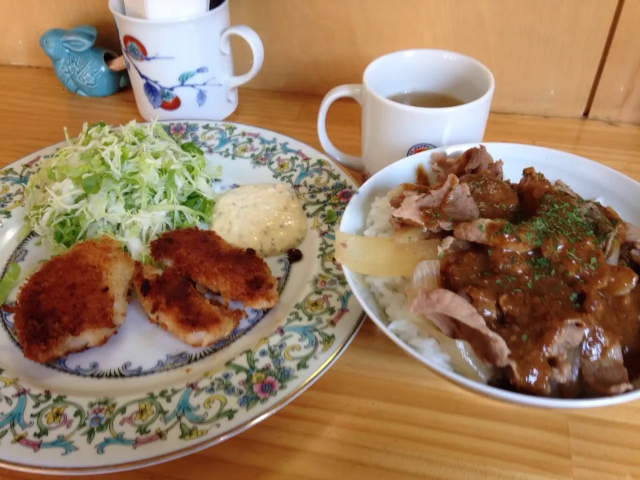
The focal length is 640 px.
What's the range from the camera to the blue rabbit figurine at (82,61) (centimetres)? 52.6 centimetres.
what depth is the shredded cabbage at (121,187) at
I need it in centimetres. 43.5 centimetres.
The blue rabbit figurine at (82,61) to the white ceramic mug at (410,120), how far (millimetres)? 307 millimetres.
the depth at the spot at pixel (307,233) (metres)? 0.411 metres.
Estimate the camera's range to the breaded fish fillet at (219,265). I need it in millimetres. 379 millimetres.
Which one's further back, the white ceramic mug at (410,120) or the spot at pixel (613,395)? The white ceramic mug at (410,120).
